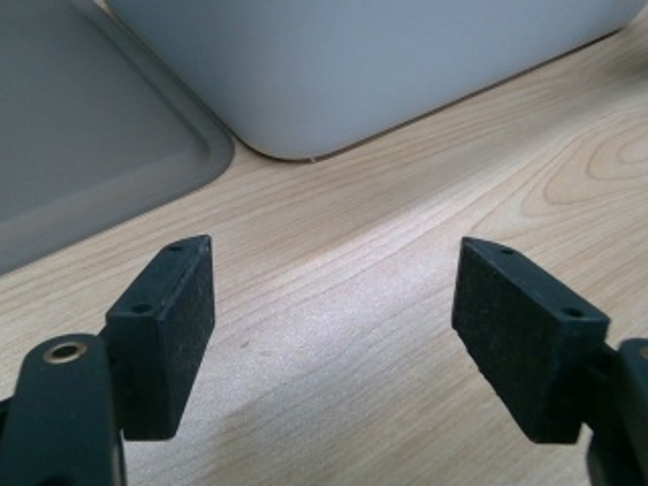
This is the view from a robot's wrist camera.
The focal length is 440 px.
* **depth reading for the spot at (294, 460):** 11.2cm
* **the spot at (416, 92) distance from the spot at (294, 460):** 15.8cm
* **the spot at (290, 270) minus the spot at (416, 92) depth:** -4.7cm
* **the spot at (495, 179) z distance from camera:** 19.1cm
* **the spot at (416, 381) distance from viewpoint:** 12.9cm
